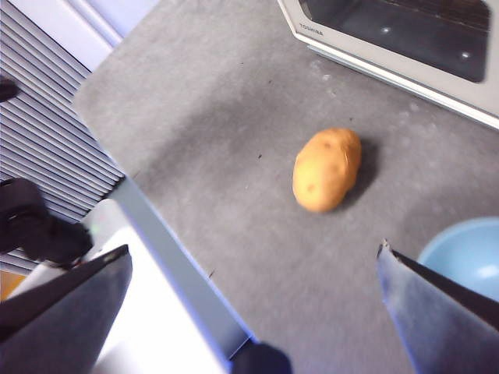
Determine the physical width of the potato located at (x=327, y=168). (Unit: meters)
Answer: 0.066 meters
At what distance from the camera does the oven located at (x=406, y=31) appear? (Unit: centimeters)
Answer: 32.1 centimeters
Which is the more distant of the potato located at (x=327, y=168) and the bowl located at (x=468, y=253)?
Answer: The potato
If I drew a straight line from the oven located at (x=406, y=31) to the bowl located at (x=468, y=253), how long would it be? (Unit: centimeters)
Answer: 20.2 centimeters
